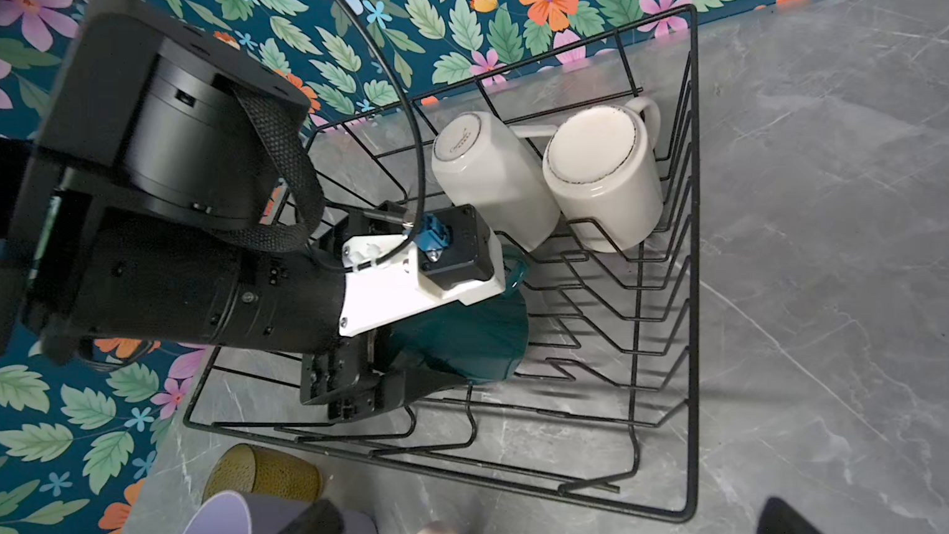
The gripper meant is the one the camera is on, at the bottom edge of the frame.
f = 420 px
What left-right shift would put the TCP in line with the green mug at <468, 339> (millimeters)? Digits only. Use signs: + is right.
-47
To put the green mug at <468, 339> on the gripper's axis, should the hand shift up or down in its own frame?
down
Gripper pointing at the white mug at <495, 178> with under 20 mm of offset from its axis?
Nope.
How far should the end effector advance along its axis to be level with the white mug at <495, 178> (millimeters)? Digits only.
269
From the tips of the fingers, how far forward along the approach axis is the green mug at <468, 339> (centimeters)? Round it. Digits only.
17
